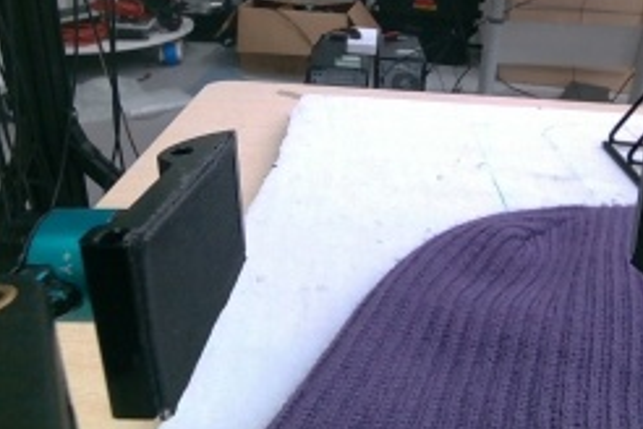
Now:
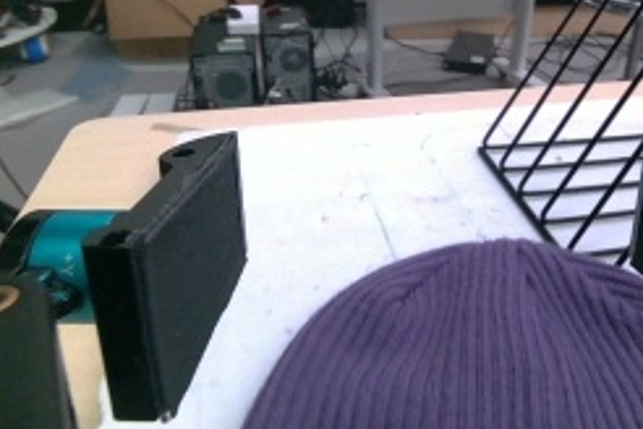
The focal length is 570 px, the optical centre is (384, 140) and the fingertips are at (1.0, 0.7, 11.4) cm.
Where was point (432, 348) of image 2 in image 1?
[554, 283]
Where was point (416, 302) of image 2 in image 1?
[537, 245]
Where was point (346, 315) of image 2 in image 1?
[462, 243]
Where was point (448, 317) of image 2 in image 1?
[571, 260]
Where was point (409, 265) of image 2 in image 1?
[528, 214]
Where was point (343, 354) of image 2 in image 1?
[457, 276]
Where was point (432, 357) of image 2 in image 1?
[553, 289]
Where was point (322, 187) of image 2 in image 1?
[439, 152]
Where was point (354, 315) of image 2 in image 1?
[470, 244]
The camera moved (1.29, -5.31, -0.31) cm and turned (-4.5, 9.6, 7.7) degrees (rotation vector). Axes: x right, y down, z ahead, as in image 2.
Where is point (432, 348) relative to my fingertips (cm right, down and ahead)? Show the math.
Same point in image 1: (554, 283)
Lens distortion: small
Without the rotation = (554, 283) rotated by (4.5, -9.6, -7.7) degrees = (466, 216)
Parallax in y = 216 - 348 = -132 px
Pixels from centre = 216 - 140 = 76 px
Depth = (focal length · move down - pixels from centre · move ahead) / parallax = (570 · (-5.31) - 76 · (-0.31)) / (-132) = (-3026.7 - (-23.56)) / (-132) = -3003.14 / (-132) = 22.8 cm
Right of the camera = (x - centre x) · depth / focal length = (432 - 384) · 22.8 / 570 = 1.9 cm
Down from the camera = (y - centre y) · depth / focal length = (348 - 140) · 22.8 / 570 = 8.3 cm
From the fingertips = (right, down, depth) - fingertips = (1.9, 8.3, 22.8) - (1.0, 0.7, 11.4) = (0.9, 7.6, 11.4) cm
Between the fingers? no
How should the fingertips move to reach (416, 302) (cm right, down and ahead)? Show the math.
Same point in image 1: (537, 245)
Lens distortion: small
Without the rotation = (537, 245) rotated by (4.5, -9.6, -7.7) degrees = (446, 183)
Parallax in y = 183 - 302 = -119 px
Pixels from centre = 183 - 140 = 43 px
Depth = (focal length · move down - pixels from centre · move ahead) / parallax = (570 · (-5.31) - 43 · (-0.31)) / (-119) = (-3026.7 - (-13.33)) / (-119) = -3013.37 / (-119) = 25.3 cm
Right of the camera = (x - centre x) · depth / focal length = (416 - 384) · 25.3 / 570 = 1.4 cm
Down from the camera = (y - centre y) · depth / focal length = (302 - 140) · 25.3 / 570 = 7.2 cm
From the fingertips = (right, down, depth) - fingertips = (1.4, 7.2, 25.3) - (1.0, 0.7, 11.4) = (0.4, 6.5, 13.9) cm
Between the fingers? no
